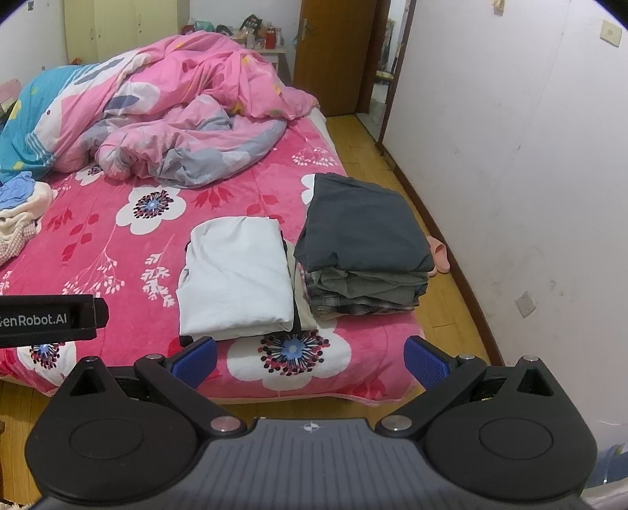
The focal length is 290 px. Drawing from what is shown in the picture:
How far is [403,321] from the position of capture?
0.615m

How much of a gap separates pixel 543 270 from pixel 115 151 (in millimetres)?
1564

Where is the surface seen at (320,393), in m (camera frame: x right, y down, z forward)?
(0.019, 0.276, 0.610)

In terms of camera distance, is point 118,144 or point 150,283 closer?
point 150,283

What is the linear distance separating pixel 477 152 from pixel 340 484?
4.702 feet

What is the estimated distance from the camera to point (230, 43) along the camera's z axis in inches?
44.22

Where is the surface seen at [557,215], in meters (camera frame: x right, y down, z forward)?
(0.846, -0.184, 0.728)

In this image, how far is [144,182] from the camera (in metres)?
0.845

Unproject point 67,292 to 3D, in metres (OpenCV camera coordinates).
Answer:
(-0.635, 0.061, 0.559)

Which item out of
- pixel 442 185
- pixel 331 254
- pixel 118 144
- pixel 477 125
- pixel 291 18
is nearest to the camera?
pixel 331 254

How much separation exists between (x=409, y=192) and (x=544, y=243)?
3.612 ft

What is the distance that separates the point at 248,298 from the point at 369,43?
2.732m

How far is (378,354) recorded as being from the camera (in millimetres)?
572

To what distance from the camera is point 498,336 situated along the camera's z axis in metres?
1.071

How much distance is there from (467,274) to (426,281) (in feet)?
3.076

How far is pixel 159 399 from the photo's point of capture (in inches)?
2.63

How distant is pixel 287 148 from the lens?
105.0 centimetres

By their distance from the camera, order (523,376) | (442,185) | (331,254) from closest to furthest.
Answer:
1. (523,376)
2. (331,254)
3. (442,185)

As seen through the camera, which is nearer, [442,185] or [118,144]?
[118,144]

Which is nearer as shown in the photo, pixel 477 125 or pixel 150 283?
pixel 150 283

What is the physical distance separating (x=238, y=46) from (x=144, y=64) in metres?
0.498

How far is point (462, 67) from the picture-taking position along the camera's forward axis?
1.039m

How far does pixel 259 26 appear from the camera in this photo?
1.779 meters
